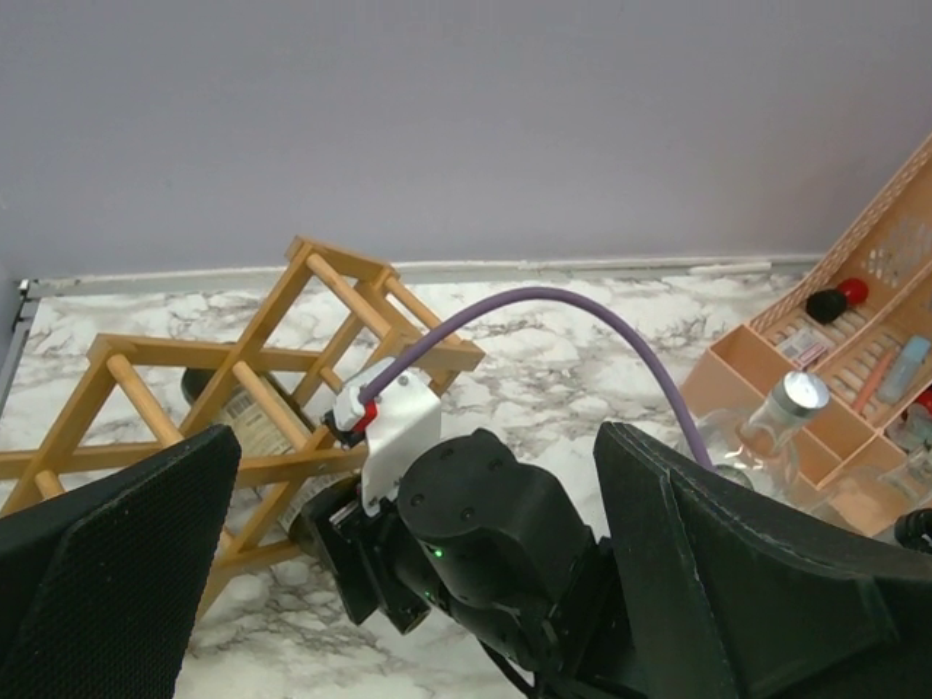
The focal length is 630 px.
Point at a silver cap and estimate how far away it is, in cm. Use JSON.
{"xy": [798, 393], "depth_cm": 43.1}
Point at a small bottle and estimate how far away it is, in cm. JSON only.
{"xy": [902, 372], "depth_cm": 74.3}
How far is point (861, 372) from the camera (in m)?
0.754
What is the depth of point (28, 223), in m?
0.685
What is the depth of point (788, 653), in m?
0.070
